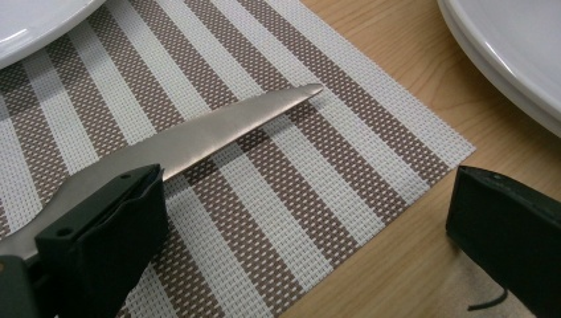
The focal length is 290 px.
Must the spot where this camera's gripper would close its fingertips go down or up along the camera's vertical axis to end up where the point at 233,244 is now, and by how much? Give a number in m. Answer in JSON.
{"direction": "down", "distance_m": 0.020}

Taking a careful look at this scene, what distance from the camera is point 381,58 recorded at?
0.424 ft

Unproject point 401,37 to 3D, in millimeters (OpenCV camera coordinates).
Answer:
(58, -58, 136)

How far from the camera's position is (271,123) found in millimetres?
114

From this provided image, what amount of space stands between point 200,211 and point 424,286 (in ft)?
0.25

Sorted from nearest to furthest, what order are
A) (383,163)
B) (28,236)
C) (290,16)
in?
(28,236), (383,163), (290,16)

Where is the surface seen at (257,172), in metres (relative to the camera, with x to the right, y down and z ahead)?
(-0.008, 0.005, 0.104)

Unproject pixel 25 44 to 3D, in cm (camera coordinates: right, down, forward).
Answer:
(-9.7, -4.4, 10.9)

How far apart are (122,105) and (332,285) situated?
106 mm

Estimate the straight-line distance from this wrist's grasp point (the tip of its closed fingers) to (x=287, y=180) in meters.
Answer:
0.01

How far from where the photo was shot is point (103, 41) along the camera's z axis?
136 mm

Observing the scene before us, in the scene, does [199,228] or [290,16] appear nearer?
[199,228]

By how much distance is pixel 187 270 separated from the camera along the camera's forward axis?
89 mm

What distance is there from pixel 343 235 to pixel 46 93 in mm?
134

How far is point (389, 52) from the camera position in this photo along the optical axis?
131 mm

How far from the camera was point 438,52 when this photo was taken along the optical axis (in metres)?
0.13

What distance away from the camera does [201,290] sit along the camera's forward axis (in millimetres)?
87

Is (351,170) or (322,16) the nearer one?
(351,170)

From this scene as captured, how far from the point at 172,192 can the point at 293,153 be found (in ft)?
0.15

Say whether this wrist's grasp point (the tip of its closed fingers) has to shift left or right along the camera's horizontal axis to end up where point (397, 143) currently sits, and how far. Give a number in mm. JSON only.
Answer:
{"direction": "right", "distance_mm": 35}

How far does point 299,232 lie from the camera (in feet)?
0.31

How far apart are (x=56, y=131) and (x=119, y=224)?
0.254 feet

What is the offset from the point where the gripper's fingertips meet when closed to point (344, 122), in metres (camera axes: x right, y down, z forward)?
(0.016, -0.022, 0.000)

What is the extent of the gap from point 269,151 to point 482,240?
2.76 inches

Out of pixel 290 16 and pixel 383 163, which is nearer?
pixel 383 163

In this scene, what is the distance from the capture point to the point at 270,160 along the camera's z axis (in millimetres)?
106

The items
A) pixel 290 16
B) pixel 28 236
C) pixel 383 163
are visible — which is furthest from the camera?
pixel 290 16
